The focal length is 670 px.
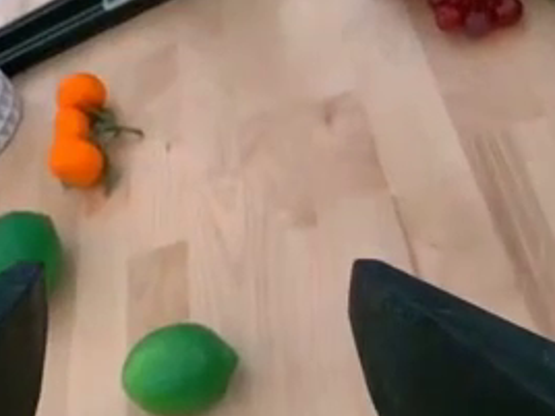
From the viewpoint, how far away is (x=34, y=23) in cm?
70.0

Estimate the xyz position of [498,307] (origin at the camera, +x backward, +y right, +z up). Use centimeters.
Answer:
(-37.2, 11.0, -5.0)

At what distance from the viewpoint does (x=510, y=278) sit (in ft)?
1.240

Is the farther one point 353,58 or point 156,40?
point 156,40

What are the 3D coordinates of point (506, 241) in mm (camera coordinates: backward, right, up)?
(-389, 119, -17)

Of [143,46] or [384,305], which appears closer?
[384,305]

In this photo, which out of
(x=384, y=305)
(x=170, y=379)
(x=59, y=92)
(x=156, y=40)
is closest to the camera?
(x=384, y=305)

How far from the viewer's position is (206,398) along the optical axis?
0.382 metres

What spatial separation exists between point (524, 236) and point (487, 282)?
0.032 metres

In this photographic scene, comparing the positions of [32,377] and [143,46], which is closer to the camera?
[32,377]

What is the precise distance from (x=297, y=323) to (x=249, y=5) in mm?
309

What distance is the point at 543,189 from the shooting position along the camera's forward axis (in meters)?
0.397

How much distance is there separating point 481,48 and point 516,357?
42.0 centimetres

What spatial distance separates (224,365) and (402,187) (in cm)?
15.4

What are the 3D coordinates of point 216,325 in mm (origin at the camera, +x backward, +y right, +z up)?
(-427, -40, -74)

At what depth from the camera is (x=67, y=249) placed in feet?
1.691

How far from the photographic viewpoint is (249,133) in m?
0.505

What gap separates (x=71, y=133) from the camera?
0.529 m

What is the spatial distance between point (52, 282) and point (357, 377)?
233 millimetres

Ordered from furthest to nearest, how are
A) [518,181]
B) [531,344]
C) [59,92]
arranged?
1. [59,92]
2. [518,181]
3. [531,344]

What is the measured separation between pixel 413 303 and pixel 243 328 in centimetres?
33.4

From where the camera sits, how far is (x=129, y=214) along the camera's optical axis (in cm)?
51.0

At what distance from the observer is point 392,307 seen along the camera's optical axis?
0.100 m
